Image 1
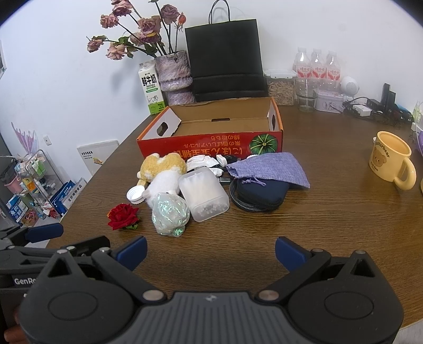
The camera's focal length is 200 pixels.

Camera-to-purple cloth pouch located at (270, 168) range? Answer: 0.316 m
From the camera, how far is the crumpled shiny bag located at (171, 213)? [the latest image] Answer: 0.281 m
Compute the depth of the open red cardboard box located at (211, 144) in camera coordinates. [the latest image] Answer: 0.408 m
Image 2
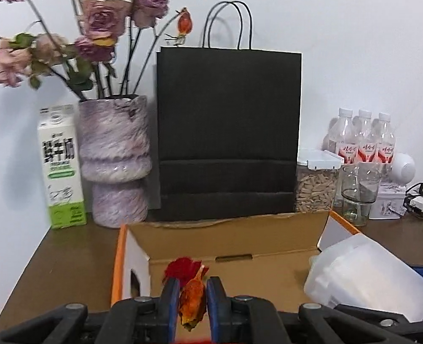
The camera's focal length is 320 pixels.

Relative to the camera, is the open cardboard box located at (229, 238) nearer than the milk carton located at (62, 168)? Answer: Yes
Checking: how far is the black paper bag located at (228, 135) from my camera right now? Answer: 0.558 m
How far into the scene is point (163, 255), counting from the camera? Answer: 0.454 m
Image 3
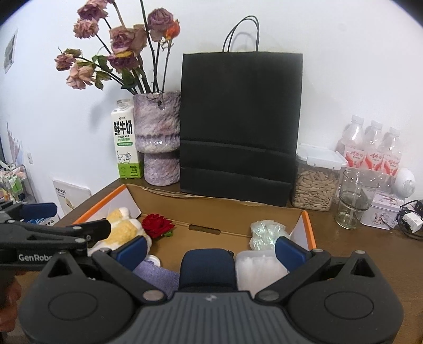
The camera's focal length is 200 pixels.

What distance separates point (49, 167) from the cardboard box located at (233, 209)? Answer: 1.196 m
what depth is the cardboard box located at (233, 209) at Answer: 0.317 m
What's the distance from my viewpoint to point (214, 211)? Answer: 0.330 m
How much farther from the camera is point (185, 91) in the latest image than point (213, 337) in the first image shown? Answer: 0.342 m
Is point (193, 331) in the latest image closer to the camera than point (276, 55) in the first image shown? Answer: Yes
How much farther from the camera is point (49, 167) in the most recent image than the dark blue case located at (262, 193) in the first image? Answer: 0.621 m
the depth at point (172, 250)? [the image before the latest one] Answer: 0.455 m
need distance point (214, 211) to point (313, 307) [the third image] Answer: 0.285 m
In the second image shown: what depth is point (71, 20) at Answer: 0.549 m
